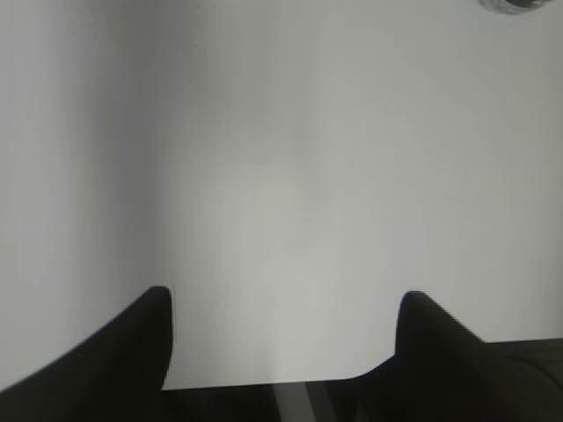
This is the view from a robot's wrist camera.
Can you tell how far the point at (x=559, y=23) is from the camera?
0.347 metres.
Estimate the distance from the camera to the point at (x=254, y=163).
0.335 metres.
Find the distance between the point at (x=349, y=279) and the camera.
0.352 metres.
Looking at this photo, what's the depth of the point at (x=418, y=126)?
0.345 metres.
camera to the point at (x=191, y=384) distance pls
0.349 metres.
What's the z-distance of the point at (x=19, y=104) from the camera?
0.315 metres.
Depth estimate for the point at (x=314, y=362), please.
0.356 metres.
